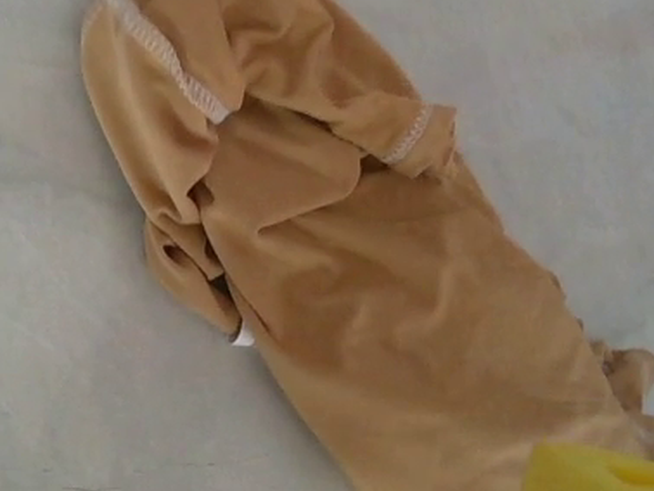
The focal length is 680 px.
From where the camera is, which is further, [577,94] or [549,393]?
[577,94]

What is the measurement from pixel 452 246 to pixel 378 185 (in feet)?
0.134

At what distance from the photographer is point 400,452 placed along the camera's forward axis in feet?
0.932

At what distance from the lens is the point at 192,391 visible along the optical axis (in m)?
0.264

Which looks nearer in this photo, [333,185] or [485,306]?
[333,185]

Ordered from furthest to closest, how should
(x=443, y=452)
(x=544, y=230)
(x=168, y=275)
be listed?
1. (x=544, y=230)
2. (x=443, y=452)
3. (x=168, y=275)

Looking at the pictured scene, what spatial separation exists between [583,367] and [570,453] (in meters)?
0.275

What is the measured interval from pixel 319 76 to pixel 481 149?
183 mm

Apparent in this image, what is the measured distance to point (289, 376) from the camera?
26.2 cm

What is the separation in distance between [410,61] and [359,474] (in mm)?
226

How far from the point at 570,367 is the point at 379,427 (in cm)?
11.2

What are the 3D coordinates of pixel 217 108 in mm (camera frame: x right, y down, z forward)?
(-38, -47, 230)

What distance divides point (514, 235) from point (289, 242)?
0.212 m

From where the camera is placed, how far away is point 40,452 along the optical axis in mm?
221

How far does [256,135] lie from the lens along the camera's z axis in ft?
0.857

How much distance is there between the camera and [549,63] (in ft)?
1.614

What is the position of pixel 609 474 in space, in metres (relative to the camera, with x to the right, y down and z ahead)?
(0.033, 0.027, 0.085)

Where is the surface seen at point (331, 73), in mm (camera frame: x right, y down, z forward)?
(1, -69, 272)

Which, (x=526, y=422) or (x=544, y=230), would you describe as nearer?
(x=526, y=422)

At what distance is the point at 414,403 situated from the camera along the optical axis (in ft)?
0.921

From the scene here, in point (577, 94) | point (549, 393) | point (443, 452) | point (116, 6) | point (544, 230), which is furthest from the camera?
point (577, 94)

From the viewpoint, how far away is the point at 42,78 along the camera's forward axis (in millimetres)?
239

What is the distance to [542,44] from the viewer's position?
1.609 ft
